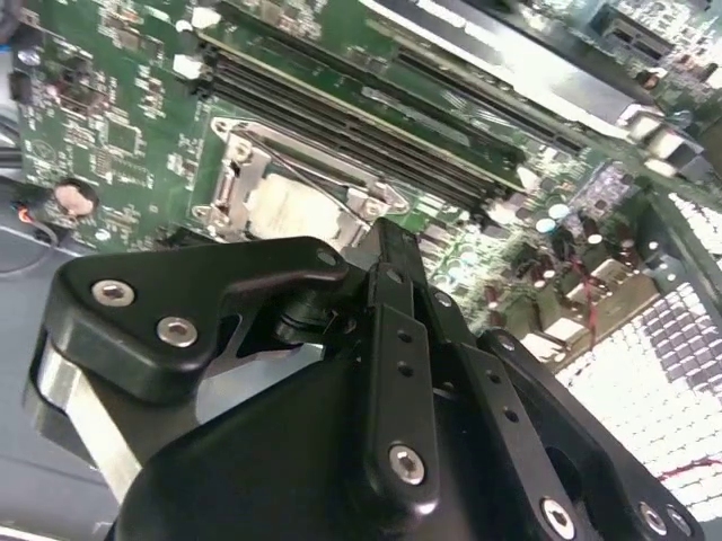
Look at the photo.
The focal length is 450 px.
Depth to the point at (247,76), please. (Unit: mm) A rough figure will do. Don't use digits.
One hundred ninety-one millimetres.
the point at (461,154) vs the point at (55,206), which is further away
The point at (55,206).
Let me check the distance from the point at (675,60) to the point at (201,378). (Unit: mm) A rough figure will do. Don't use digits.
Two hundred three millimetres.
